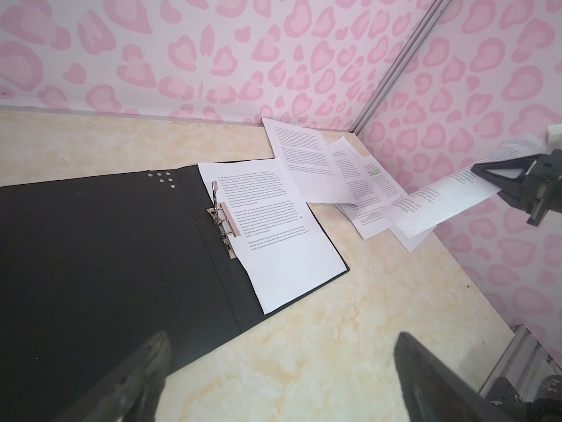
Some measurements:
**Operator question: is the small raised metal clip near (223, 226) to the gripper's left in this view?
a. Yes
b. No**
a.

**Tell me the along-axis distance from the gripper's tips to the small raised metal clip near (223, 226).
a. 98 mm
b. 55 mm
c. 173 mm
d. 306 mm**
d.

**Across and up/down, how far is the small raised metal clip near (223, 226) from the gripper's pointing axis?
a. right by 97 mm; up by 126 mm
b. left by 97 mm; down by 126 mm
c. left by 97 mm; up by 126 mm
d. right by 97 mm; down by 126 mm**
b.

